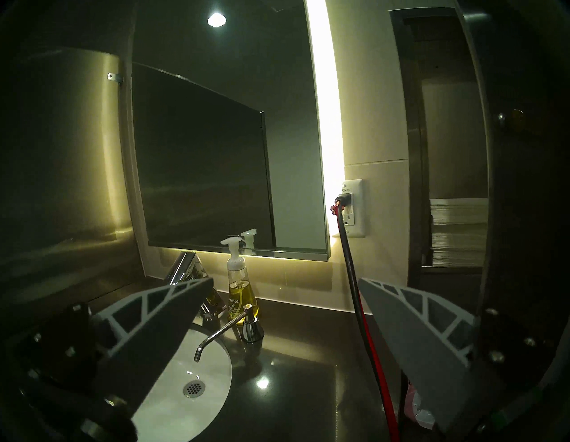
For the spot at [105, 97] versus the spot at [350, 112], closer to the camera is the spot at [350, 112].
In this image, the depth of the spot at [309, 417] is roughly two hundred seventy millimetres.
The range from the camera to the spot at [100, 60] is six hundred nine millimetres.
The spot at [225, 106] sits four hundred seventy millimetres from the camera.
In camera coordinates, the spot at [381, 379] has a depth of two hundred thirty-one millimetres.
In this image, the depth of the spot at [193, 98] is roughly five hundred six millimetres.
